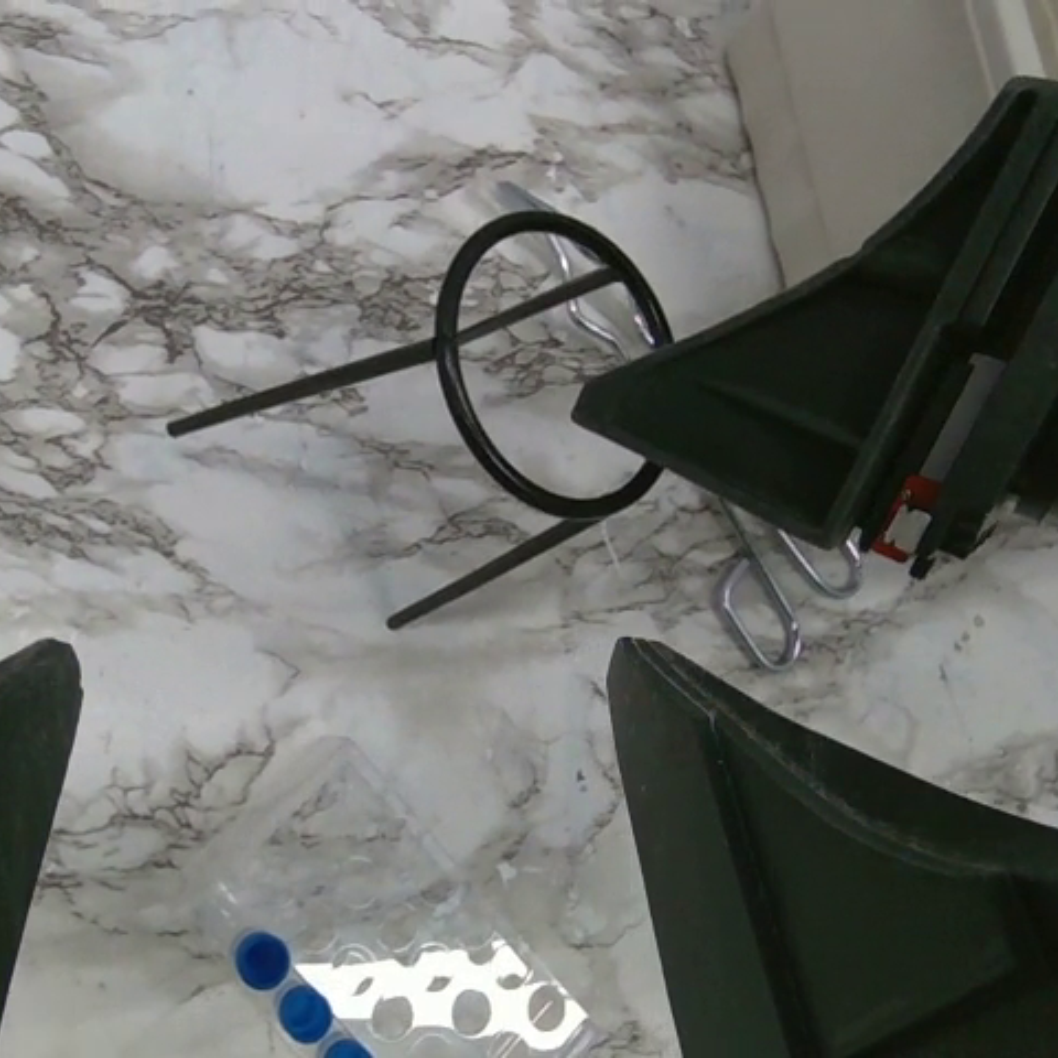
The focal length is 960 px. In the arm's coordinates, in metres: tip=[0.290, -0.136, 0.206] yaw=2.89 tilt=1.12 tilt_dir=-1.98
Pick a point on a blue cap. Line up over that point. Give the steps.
Blue cap: pixel (305, 1012)
Going straight down, the gripper lands at: (189, 715)
Offset right in the picture ≈ 0.022 m
Offset up in the picture ≈ -0.078 m
Picture right, in the arm's axes = (cos(yaw), sin(yaw)) = (cos(2.89), sin(2.89)) = (-0.969, 0.249)
Picture up, in the arm's axes = (-sin(yaw), cos(yaw)) = (-0.249, -0.969)
Move = offset right × picture right + offset up × picture up = 0.022 × (-0.969, 0.249) + (-0.078) × (-0.249, -0.969) = (-0.002, 0.081) m
New position = tip + move = (0.290, -0.136) + (-0.002, 0.081) = (0.288, -0.055) m
Length of the move = √((-0.002)² + 0.081²) = 0.081 m
Lined up already (within 0.02 m)? 0.081 ≥ 0.02, so no
